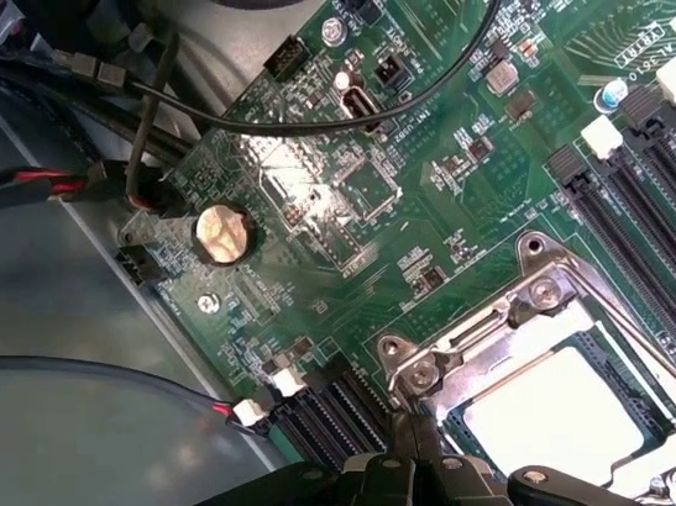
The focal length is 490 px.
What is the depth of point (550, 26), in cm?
13.3
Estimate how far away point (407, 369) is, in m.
0.162
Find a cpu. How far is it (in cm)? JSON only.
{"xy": [551, 415], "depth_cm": 14.9}
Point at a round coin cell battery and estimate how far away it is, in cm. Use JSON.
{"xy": [223, 233], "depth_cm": 16.8}
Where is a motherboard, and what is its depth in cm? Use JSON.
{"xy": [386, 184], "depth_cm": 15.5}
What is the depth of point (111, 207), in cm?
19.0
